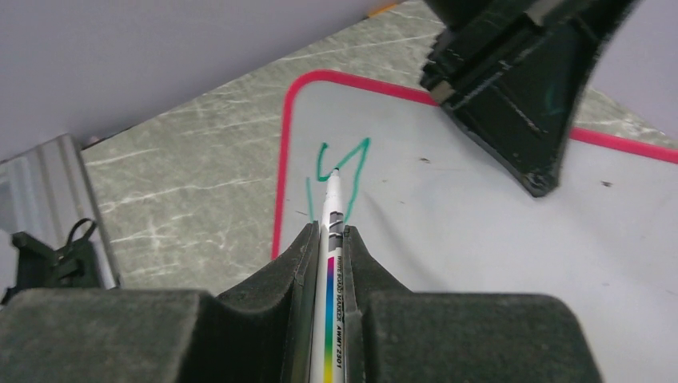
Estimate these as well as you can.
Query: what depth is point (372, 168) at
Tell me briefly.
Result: The z-distance from the camera to point (372, 168) is 21.5 centimetres.
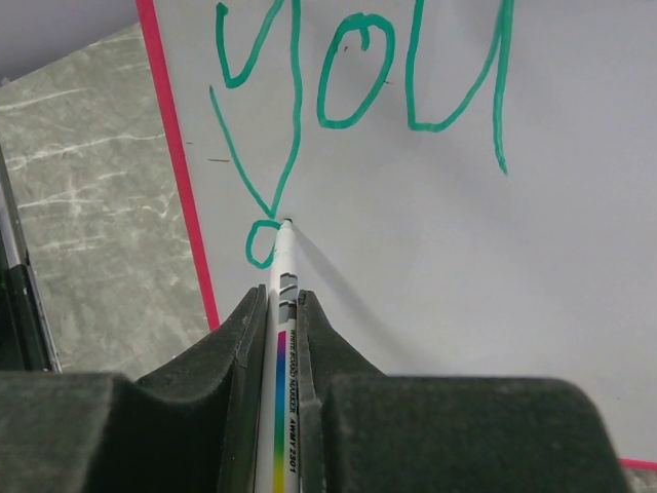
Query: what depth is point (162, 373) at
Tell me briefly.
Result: The z-distance from the camera to point (162, 373) is 7.9 centimetres.
